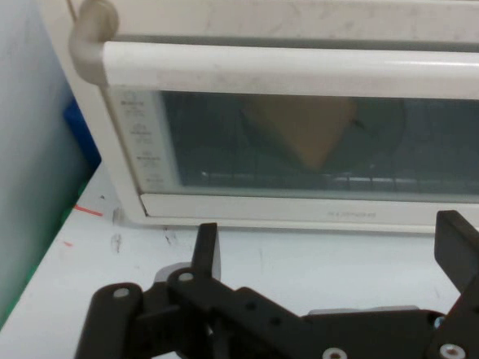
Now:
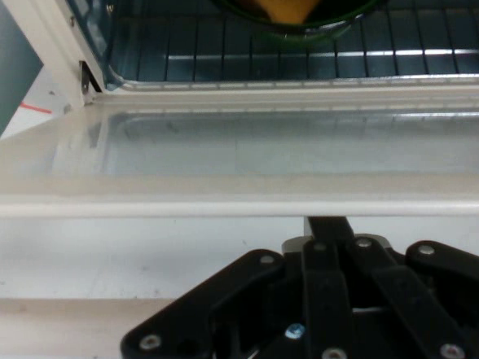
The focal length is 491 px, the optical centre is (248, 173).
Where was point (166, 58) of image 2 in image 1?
[208, 179]
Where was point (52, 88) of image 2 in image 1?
[103, 193]
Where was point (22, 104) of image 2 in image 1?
[76, 206]
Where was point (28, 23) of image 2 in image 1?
[113, 162]
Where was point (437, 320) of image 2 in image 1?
on the gripper
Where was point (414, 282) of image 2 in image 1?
on the gripper
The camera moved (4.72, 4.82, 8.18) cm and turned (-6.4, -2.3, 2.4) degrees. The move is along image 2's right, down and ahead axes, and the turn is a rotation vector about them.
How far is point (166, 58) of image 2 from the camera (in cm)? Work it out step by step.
Match in image 1: (208, 179)
Lens distortion: small
Corrected for the turn = (208, 179) rotated by (6.4, 2.3, -2.4) degrees = (227, 125)
Parallax in y = 125 − 58 = 67 px
Pixels from centre = 125 − 173 = -48 px
Depth = (focal length × move down − pixels from centre × move ahead) ÷ parallax = (491 × 4.82 − (-48) × 8.18) ÷ 67 = (2366.62 − (-392.64)) ÷ 67 = 2759.26 ÷ 67 = 41.2 cm
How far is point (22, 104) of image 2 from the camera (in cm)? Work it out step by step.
Match in image 1: (76, 206)
Lens distortion: small
Corrected for the turn = (76, 206) rotated by (6.4, 2.3, -2.4) degrees = (99, 158)
Parallax in x = 99 − 22 = 77 px
Pixels from centre = 99 − 248 = -149 px
Depth = (focal length × move right − pixels from centre × move ahead) ÷ parallax = (491 × 4.72 − (-149) × 8.18) ÷ 77 = (2317.52 − (-1218.82)) ÷ 77 = 3536.34 ÷ 77 = 45.9 cm
